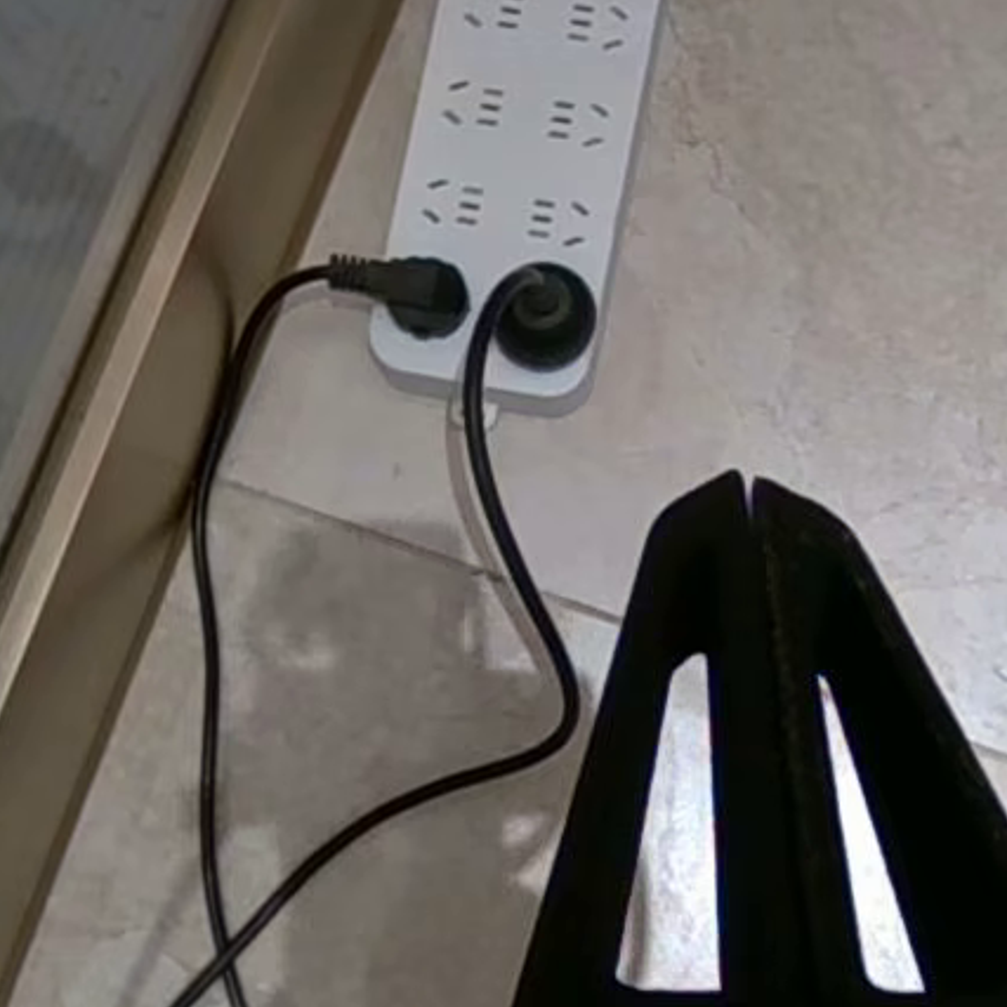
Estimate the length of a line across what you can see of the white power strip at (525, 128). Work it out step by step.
True span ≈ 8.6 cm
Edges: (418, 112), (633, 144)
Span in the image = √((633 - 418)² + (144 - 112)²) = 217 px
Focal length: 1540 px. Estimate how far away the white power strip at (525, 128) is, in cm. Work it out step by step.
Distance from the camera = focal length × true span / span in the image = 1540 × 8.6 / 217 = 61.0 cm
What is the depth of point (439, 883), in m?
0.599
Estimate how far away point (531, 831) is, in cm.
60.5
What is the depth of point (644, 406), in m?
0.624
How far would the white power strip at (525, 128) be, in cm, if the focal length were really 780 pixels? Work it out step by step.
Distance from the camera = focal length × true span / span in the image = 780 × 8.6 / 217 = 30.9 cm
